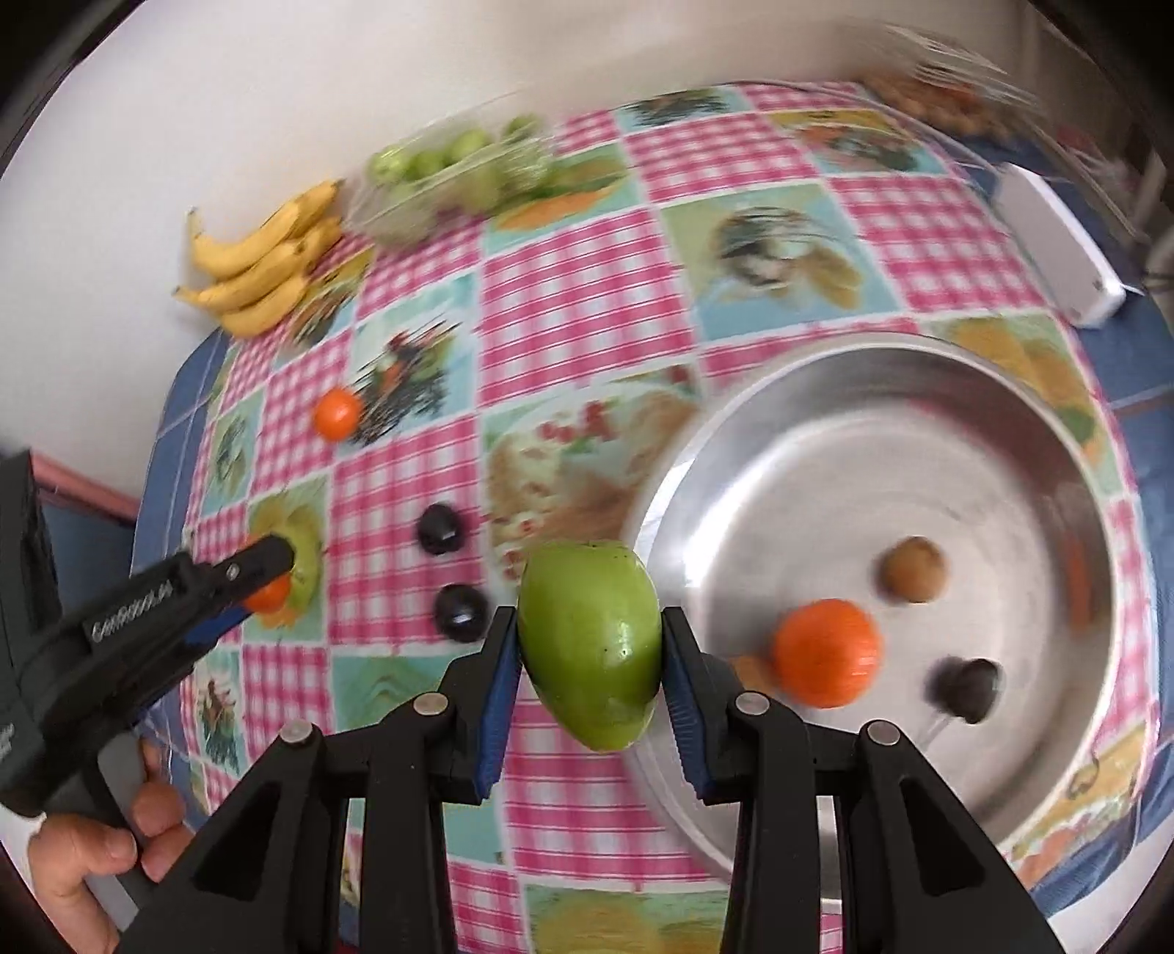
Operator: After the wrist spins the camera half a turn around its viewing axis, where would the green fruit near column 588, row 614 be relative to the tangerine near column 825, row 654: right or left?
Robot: right
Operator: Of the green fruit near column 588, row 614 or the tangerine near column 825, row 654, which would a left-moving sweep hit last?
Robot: the green fruit
